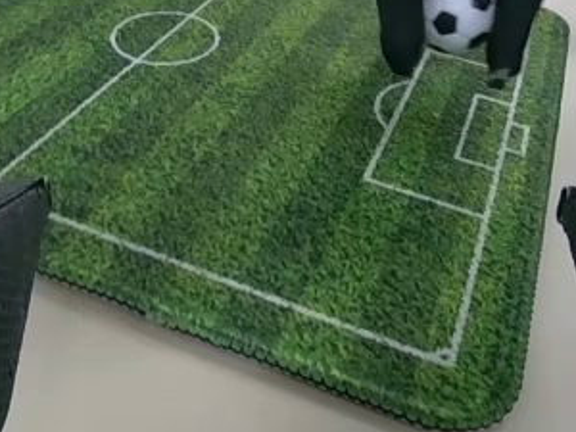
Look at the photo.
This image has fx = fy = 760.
**Please report the distance between the lens and the point at (283, 35). I need it in centimeters.**
~25.8 cm

**please estimate depth for the ball at (459, 10)
I need it in centimeters.**
~22.2 cm

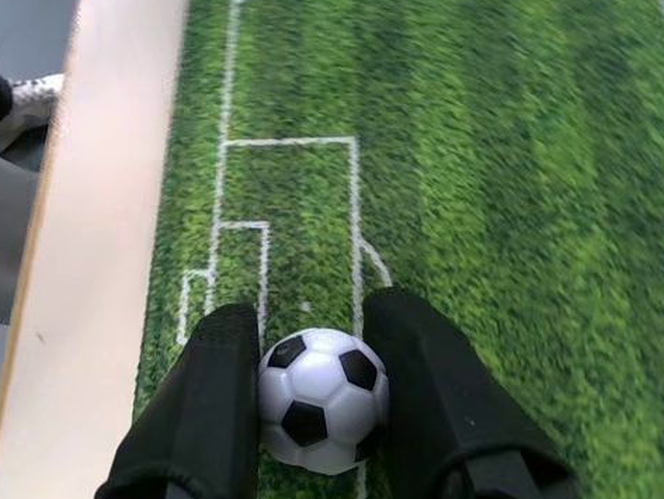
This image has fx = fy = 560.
**Please report the distance between the lens and the soccer ball at (323, 398). I need it in centimeters.**
~7.7 cm

**please estimate depth for the point at (397, 85)
I need it in centimeters.**
~12.7 cm

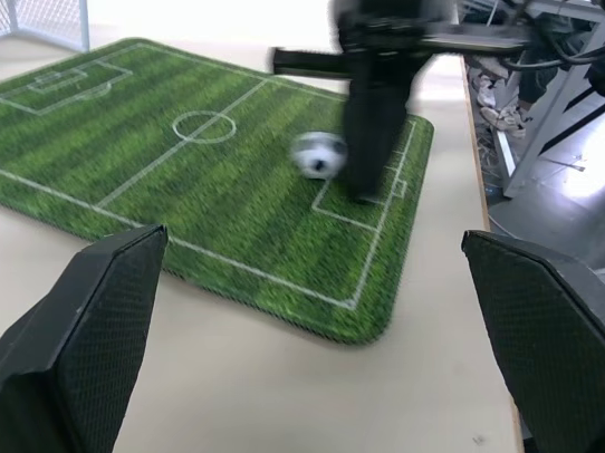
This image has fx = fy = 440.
**Please report the distance between the lens and the soccer ball at (318, 154). I need it in centimeters.**
~22.3 cm

**please estimate depth for the point at (59, 337)
I need it in centimeters.**
~5.8 cm

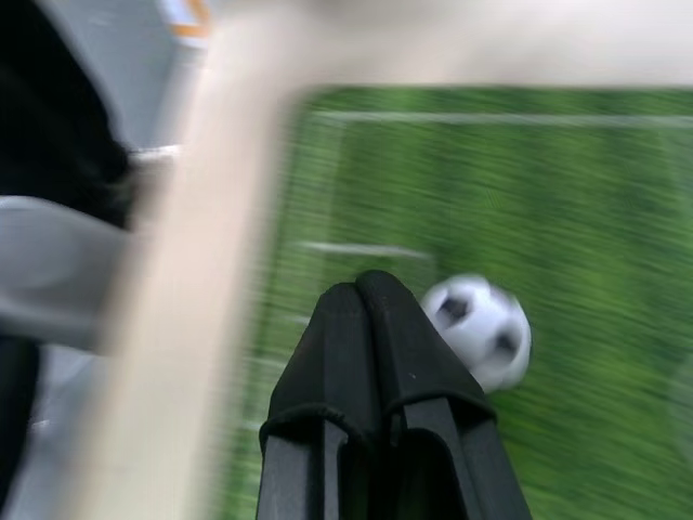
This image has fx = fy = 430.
**Please report the distance between the lens and the soccer ball at (481, 328). I need it in centimeters.**
~9.8 cm

**please estimate depth for the point at (127, 452)
I need it in centimeters.**
~11.0 cm

